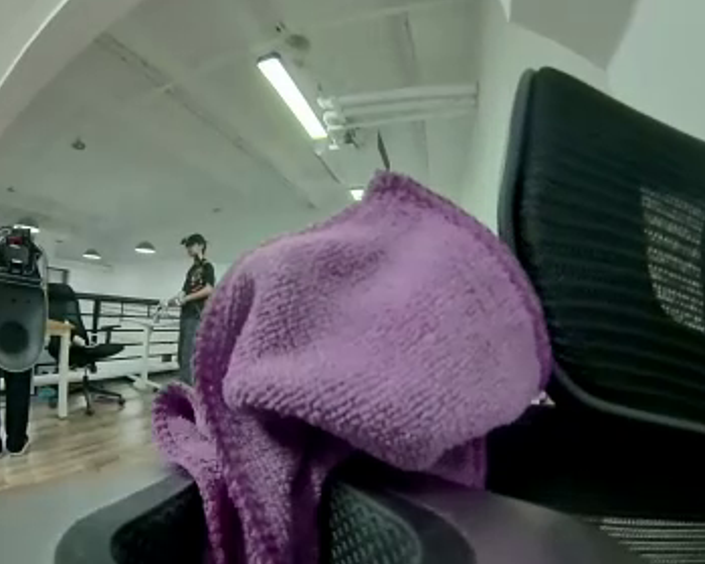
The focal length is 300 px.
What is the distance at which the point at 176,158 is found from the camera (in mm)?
3671

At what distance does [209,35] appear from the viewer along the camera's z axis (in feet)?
6.809

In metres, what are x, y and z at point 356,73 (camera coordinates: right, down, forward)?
(0.115, -1.929, 2.645)

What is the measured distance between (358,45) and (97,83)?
2.598m

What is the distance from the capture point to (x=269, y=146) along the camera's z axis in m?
3.876

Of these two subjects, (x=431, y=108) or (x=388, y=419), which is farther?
(x=431, y=108)

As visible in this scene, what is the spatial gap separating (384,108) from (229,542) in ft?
9.943

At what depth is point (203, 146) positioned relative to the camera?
3.585 m

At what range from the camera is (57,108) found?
87.30 inches

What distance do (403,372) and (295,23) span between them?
291.1 cm

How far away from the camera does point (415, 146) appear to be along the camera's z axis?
11.822 feet

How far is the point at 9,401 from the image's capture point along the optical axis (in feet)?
3.248

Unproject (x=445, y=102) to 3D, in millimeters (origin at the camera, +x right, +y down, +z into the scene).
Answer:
(828, -1499, 2471)

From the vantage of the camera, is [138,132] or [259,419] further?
[138,132]

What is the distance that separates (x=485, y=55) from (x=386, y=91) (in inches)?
35.28

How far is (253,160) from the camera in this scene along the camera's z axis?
4.078 meters

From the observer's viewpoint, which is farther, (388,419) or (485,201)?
(485,201)

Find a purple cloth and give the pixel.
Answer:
(372, 332)
